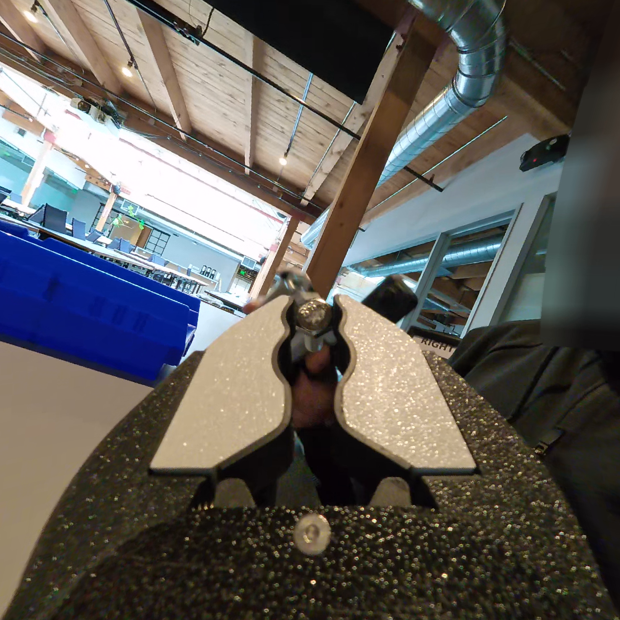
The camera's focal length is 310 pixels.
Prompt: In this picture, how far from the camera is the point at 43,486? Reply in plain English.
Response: Maybe 169 mm.

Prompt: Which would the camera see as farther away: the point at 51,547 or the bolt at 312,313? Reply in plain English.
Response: the bolt at 312,313

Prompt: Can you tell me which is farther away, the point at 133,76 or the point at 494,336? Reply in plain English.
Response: The point at 133,76 is more distant.

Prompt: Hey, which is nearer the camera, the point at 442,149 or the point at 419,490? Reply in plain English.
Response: Going with the point at 419,490.

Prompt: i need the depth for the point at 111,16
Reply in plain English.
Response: 3886 mm.

